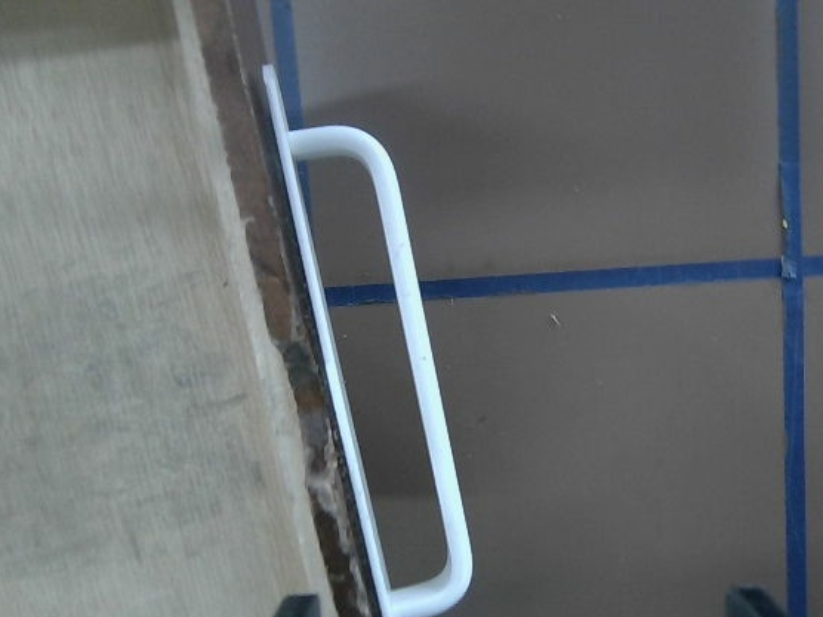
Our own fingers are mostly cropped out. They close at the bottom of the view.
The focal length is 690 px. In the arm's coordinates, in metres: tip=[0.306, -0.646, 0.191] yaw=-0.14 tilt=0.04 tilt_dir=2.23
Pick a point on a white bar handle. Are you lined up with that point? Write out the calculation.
White bar handle: at (413, 602)
Going straight down, the gripper lands at: (504, 441)
Offset right in the picture ≈ -0.034 m
Offset up in the picture ≈ -0.031 m
Picture right, in the arm's axes = (cos(yaw), sin(yaw)) = (cos(-0.14), sin(-0.14)) = (0.990, -0.140)
Picture up, in the arm's axes = (-sin(yaw), cos(yaw)) = (0.140, 0.990)
Move = offset right * picture right + offset up * picture up = -0.034 * (0.990, -0.140) + (-0.031) * (0.140, 0.990) = (-0.038, -0.026) m
New position = tip + move = (0.306, -0.646) + (-0.038, -0.026) = (0.268, -0.672) m
Length of the move = sqrt((-0.038)^2 + (-0.026)^2) = 0.046 m
Lined up (within 0.02 m)? 0.046 >= 0.02, so no
